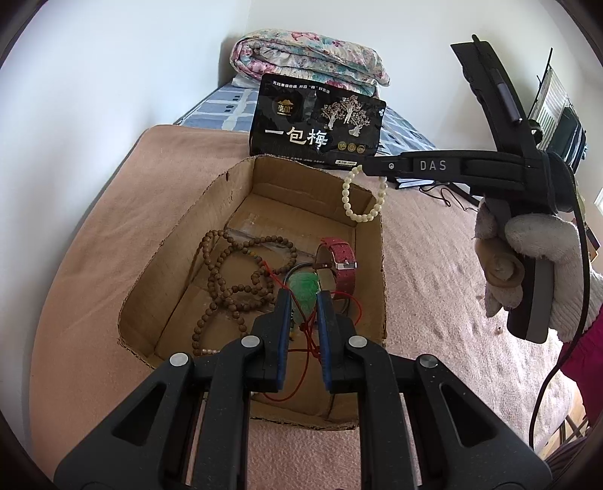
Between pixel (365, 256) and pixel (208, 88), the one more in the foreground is pixel (365, 256).
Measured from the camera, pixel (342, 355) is 7.5 cm away.
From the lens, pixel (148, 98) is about 33.9 cm away.
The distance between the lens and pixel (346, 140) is 39.1 cm.
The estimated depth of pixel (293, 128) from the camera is 35.6 cm.
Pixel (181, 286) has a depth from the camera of 18.8 cm.
